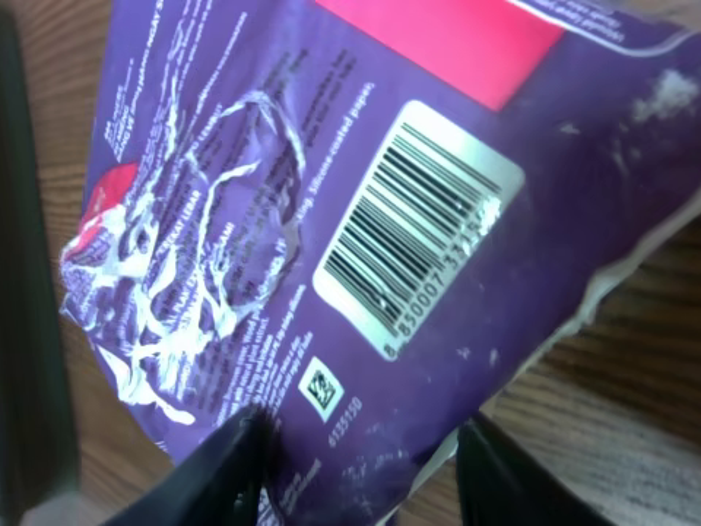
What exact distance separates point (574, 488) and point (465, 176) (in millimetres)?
89

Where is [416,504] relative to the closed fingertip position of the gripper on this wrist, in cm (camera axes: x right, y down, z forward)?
(1.8, 3.6, 4.3)

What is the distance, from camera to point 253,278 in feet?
0.268

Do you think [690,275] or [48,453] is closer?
[690,275]

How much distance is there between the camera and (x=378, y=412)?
2.86 inches

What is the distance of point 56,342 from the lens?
297 mm

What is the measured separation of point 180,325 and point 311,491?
0.040 meters

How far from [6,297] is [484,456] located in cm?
31.5

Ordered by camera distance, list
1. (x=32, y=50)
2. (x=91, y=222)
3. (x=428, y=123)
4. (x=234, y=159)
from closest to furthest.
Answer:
1. (x=428, y=123)
2. (x=234, y=159)
3. (x=91, y=222)
4. (x=32, y=50)

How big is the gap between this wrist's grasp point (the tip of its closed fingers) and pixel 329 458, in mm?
18

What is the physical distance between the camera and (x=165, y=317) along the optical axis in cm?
9.6

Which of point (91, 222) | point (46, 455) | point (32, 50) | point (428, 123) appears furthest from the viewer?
point (46, 455)

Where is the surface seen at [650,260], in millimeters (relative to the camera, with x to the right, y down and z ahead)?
(62, 0, 95)

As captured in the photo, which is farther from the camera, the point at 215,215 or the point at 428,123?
the point at 215,215

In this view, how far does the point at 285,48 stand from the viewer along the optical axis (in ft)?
0.243

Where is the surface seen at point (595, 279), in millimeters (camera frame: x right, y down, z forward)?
(31, 2, 59)

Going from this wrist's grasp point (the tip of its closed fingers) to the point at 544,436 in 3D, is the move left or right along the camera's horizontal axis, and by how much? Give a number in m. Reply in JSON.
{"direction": "right", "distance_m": 0.045}

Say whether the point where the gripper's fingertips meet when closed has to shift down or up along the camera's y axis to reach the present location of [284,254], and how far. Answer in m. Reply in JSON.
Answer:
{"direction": "up", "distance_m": 0.036}

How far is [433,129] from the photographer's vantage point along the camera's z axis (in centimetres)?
6.2

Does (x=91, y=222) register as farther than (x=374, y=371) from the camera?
Yes

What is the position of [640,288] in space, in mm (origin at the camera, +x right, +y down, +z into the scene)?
(60, 5, 97)

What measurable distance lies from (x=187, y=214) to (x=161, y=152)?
0.018 metres

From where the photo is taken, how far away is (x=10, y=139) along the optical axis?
0.977ft

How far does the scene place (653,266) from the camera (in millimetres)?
95

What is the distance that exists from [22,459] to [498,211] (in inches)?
13.51

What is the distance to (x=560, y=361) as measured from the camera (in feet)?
0.357
